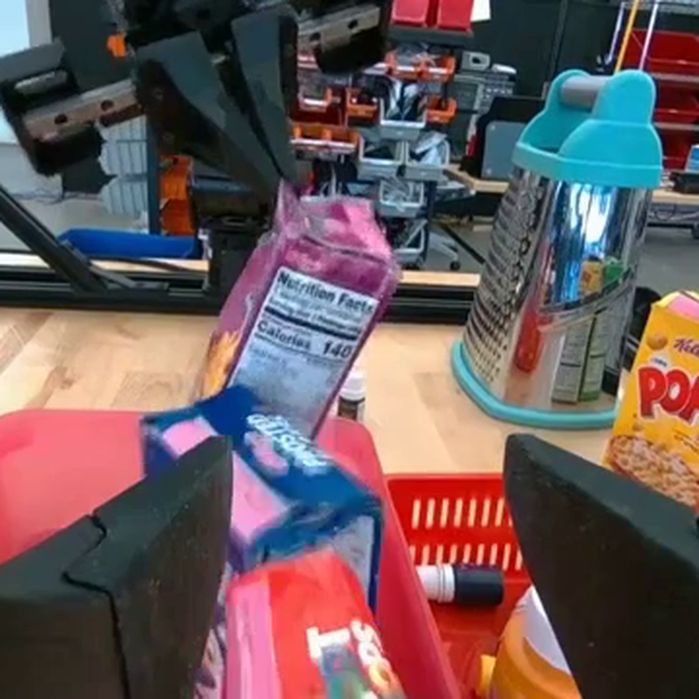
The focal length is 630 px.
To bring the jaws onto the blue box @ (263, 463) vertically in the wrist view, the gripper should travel 0.022 m down.
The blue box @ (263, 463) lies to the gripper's left.
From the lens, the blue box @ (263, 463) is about 0.150 m away.
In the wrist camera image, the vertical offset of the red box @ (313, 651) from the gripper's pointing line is 0.030 m down.
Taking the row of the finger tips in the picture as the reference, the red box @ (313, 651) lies below it.
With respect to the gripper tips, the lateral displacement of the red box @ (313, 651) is 0.010 m left.
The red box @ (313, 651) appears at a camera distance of 0.108 m.
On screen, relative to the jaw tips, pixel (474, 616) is lower.
